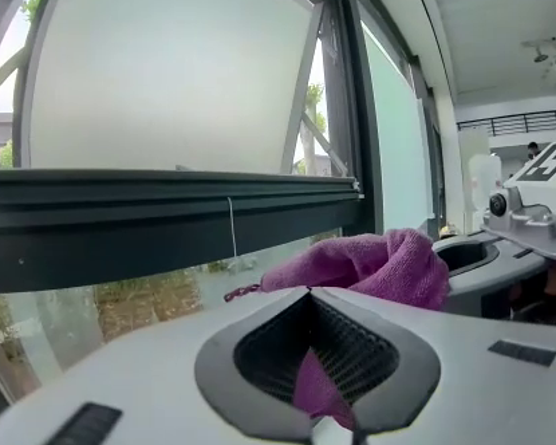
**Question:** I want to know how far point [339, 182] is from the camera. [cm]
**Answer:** 45.9

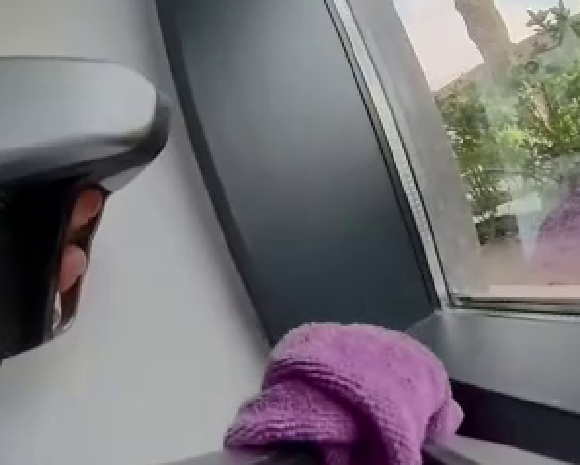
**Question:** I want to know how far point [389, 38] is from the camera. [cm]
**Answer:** 20.1

